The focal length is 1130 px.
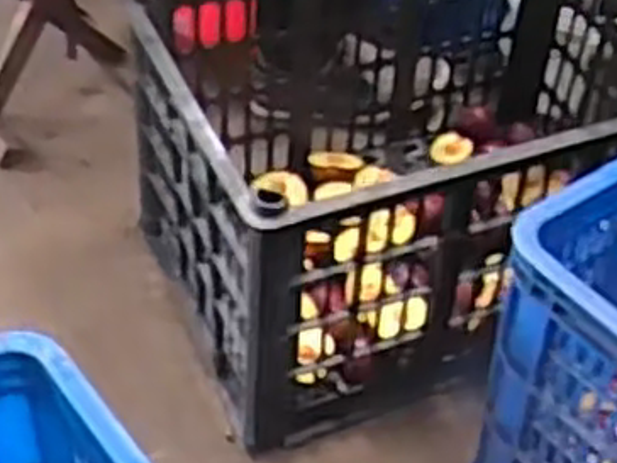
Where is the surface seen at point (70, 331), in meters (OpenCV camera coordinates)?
(-0.233, 0.098, 1.106)

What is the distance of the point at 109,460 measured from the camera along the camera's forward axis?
0.667 metres

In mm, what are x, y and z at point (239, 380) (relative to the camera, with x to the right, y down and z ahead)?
(-62, 134, 1012)

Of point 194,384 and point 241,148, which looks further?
point 241,148

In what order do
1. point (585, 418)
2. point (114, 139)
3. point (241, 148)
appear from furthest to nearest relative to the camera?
point (114, 139) → point (241, 148) → point (585, 418)

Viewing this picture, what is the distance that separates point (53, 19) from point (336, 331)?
54.9 centimetres

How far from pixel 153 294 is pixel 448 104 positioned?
15.96 inches

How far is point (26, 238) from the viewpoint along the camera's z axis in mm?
1179

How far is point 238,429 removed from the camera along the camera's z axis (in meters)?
1.017

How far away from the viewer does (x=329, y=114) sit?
1215 mm

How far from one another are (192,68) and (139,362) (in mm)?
288

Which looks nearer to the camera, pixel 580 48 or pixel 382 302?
pixel 382 302

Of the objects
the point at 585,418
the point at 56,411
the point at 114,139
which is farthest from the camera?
the point at 114,139

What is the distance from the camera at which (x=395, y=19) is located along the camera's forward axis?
1184mm

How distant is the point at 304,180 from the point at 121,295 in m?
0.225

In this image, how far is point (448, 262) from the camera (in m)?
0.956

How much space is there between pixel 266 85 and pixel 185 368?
0.302 m

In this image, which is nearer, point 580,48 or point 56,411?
point 56,411

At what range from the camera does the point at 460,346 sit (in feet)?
3.524

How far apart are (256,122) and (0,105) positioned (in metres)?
0.320

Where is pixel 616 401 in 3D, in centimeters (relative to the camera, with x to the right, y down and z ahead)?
(21.2, 11.7, 77.1)

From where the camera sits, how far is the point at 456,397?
1.106 metres

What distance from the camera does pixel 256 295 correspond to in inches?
36.03
